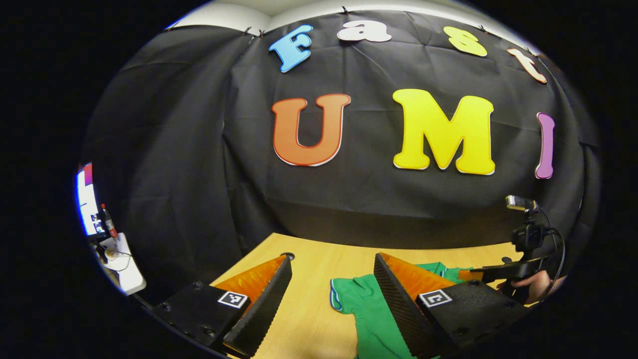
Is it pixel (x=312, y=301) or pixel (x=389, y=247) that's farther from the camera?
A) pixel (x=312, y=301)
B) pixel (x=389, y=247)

B

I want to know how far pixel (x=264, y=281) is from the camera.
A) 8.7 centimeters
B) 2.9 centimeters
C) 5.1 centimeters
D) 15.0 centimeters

A

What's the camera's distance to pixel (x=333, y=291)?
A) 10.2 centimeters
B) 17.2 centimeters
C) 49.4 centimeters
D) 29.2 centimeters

D

